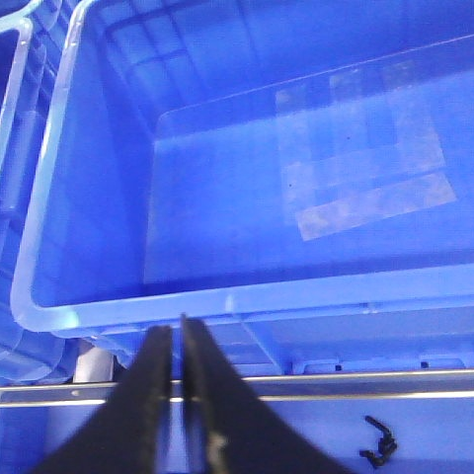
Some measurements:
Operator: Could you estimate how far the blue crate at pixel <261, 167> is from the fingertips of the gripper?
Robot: approx. 15.5 inches
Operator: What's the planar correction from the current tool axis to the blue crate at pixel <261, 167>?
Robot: right 3.5 inches, then down 1.8 inches
